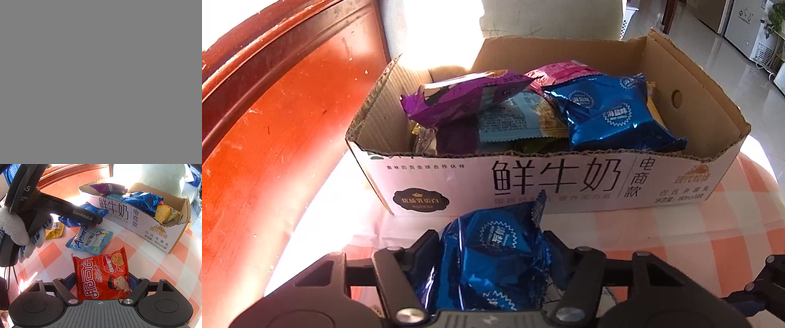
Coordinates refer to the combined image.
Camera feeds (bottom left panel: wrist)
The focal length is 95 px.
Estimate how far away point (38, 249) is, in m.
0.215
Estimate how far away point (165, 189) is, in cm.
20.7
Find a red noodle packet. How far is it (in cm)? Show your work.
Pixel: (101, 277)
Edges: (76, 280), (128, 272)
Size in pixels = sqrt((128 - 76)^2 + (280 - 272)^2) = 53 px
Real size ≈ 7.5 cm
Depth = focal length * real size / size in pixels = 95 * 7.5 / 53 = 13.4 cm
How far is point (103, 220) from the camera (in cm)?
23.9
